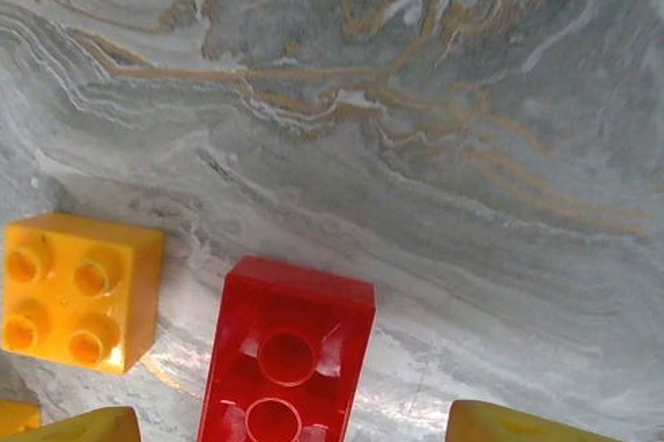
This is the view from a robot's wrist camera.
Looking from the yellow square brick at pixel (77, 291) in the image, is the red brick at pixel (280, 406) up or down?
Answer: Down.
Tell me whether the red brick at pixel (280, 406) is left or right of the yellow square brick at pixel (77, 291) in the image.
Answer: Right.
